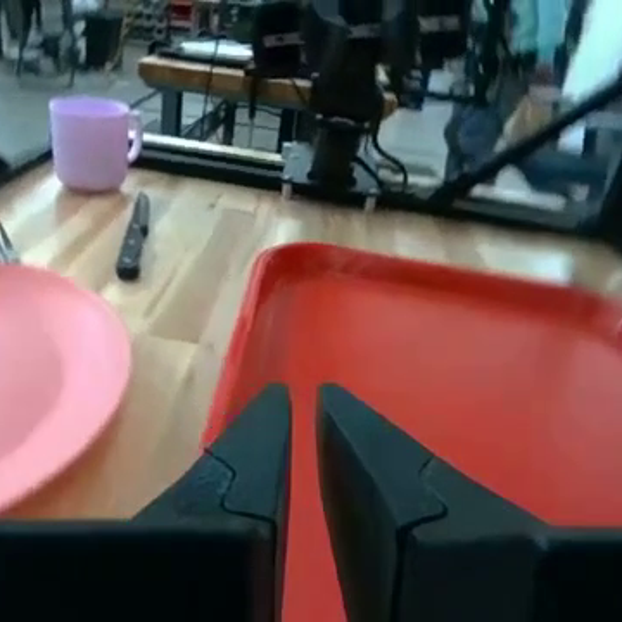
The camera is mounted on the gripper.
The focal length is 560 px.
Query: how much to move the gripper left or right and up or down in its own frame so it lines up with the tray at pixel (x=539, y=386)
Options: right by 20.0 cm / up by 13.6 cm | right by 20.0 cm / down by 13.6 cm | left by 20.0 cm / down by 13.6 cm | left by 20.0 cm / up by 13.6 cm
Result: right by 20.0 cm / down by 13.6 cm
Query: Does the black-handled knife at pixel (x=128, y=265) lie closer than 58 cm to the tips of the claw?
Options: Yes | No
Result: Yes
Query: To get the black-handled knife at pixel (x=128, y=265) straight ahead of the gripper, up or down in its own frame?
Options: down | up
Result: down
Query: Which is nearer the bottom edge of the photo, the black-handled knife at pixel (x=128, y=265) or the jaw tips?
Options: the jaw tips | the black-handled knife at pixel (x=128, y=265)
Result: the jaw tips
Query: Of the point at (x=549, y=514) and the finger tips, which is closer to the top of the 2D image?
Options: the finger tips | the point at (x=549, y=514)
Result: the finger tips
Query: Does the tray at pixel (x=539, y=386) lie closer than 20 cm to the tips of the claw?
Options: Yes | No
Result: No
